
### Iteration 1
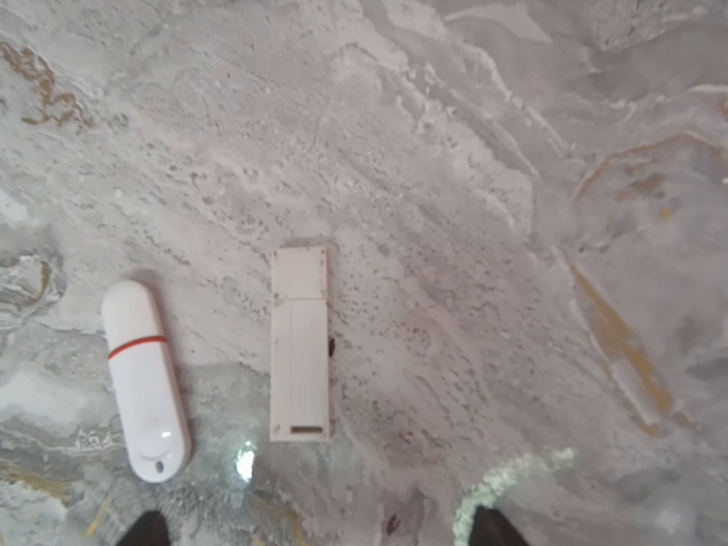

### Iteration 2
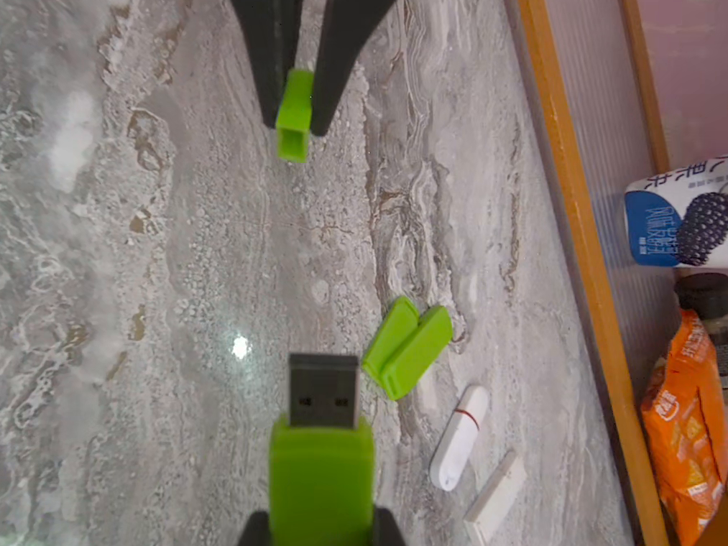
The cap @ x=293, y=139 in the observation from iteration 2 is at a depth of 0.13 m.
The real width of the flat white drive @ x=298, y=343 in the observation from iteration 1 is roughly 0.02 m.
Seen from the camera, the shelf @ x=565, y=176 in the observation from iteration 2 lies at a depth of 0.33 m.
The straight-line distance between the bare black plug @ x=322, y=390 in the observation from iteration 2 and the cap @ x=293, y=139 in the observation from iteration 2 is 0.07 m.
